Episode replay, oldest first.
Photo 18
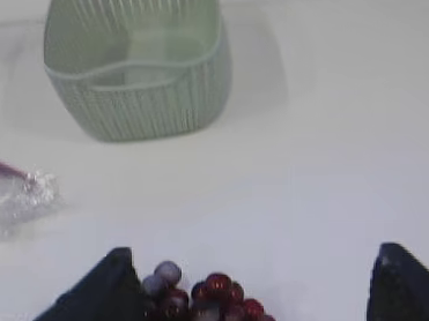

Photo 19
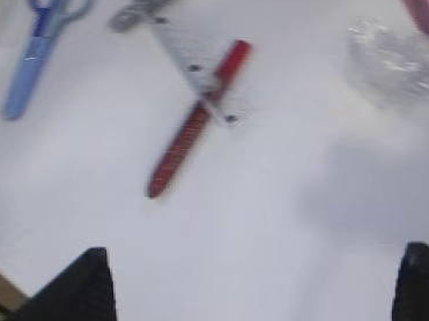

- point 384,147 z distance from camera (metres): 0.382
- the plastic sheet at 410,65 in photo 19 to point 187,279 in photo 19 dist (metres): 0.214
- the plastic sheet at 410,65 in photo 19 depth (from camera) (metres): 0.388
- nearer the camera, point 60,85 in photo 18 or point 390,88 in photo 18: point 60,85 in photo 18
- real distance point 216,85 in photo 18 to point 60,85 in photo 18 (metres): 0.129
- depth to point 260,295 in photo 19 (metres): 0.378
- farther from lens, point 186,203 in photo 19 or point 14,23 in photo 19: point 14,23 in photo 19
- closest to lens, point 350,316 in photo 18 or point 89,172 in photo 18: point 350,316 in photo 18
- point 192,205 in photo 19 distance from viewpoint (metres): 0.404
